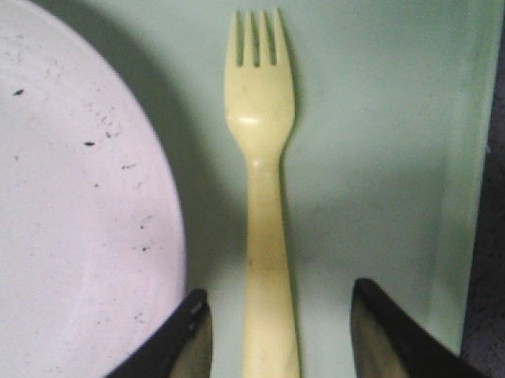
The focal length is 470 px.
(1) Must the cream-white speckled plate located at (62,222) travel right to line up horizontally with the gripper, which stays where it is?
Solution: Yes
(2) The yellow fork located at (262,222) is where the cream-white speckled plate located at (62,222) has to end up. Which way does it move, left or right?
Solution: Right
